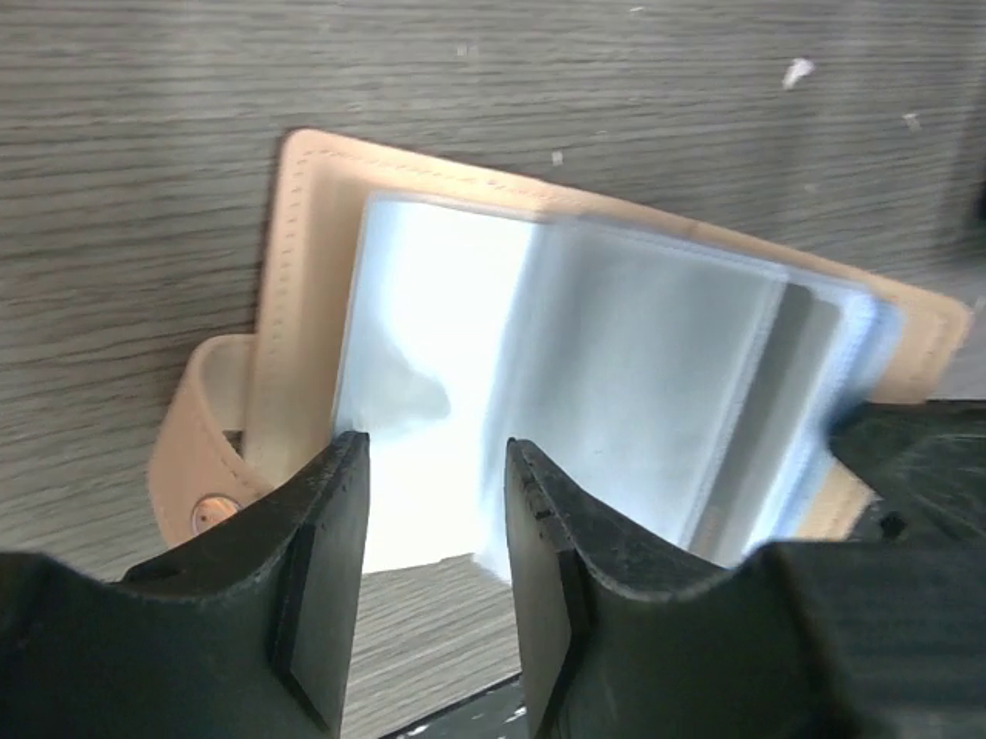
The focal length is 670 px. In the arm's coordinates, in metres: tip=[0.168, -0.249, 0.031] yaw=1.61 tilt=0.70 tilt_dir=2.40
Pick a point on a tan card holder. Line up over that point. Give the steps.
Tan card holder: pixel (256, 388)
Spot straight below the gripper: (406, 430)
Offset right in the picture: about -0.033 m
Offset up in the picture: about 0.018 m
Picture right, in the arm's axes = (cos(yaw), sin(yaw)) = (cos(1.61), sin(1.61)) = (-0.039, 0.999)
Picture up, in the arm's axes = (-sin(yaw), cos(yaw)) = (-0.999, -0.039)
Move = offset right * picture right + offset up * picture up = -0.033 * (-0.039, 0.999) + 0.018 * (-0.999, -0.039) = (-0.017, -0.034) m
New position = tip + move = (0.168, -0.249) + (-0.017, -0.034) = (0.151, -0.283) m
Length of the move = sqrt((-0.017)^2 + (-0.034)^2) = 0.038 m
Lined up before moving (within 0.02 m)? 0.038 >= 0.02, so no
